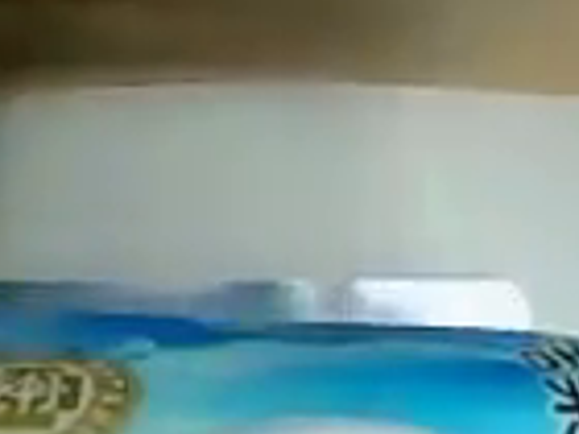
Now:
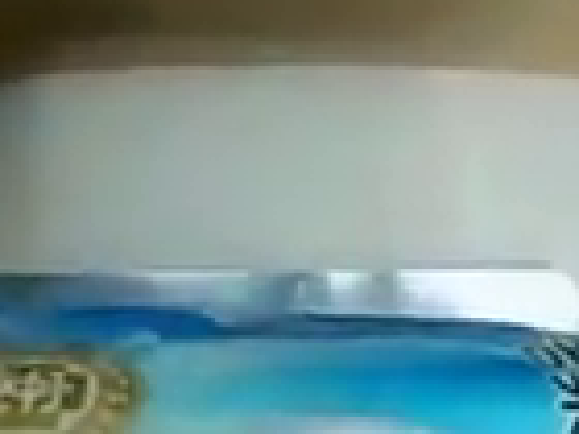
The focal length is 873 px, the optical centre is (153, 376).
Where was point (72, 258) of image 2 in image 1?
[61, 266]
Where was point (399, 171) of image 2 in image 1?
[365, 187]
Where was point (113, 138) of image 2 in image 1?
[95, 155]
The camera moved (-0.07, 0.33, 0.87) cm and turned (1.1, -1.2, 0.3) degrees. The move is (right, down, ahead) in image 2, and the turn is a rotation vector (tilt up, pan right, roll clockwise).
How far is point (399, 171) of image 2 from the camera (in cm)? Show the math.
In image 1: (365, 187)
Lens distortion: too large to triangulate
Depth ~ 13.0 cm
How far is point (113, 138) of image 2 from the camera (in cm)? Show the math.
In image 1: (95, 155)
Lens distortion: too large to triangulate
Depth ~ 12.9 cm
